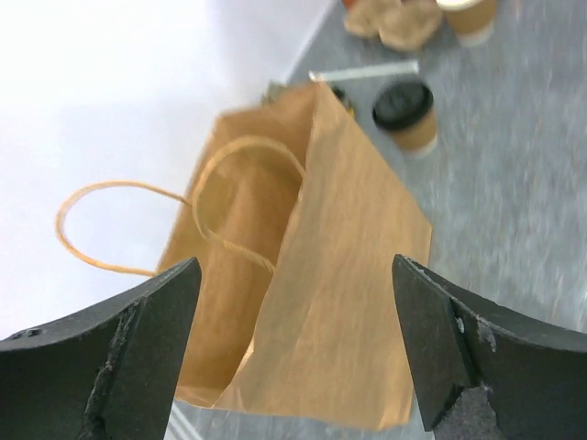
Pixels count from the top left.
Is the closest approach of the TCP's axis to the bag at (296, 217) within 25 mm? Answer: no
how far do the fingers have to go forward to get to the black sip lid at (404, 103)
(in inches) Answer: 14.5 in
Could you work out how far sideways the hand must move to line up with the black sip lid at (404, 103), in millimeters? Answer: 152 mm right
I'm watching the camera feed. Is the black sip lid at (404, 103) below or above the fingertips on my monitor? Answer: above
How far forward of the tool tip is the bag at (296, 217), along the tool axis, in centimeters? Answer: 7.6 cm
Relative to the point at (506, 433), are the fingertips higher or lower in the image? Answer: higher
